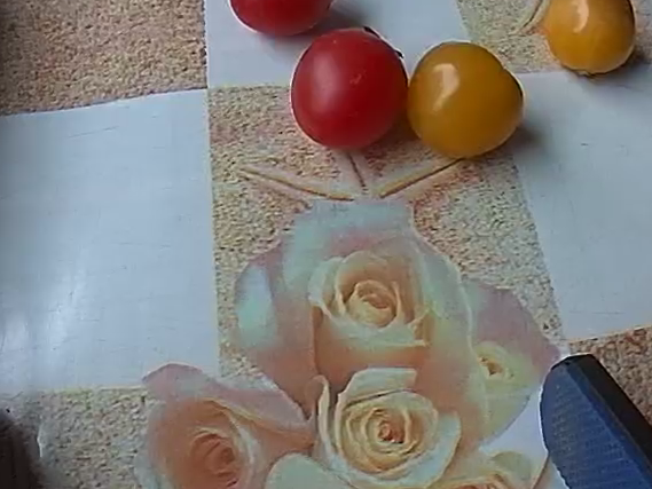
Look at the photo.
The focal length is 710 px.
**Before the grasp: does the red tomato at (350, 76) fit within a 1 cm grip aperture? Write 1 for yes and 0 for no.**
0

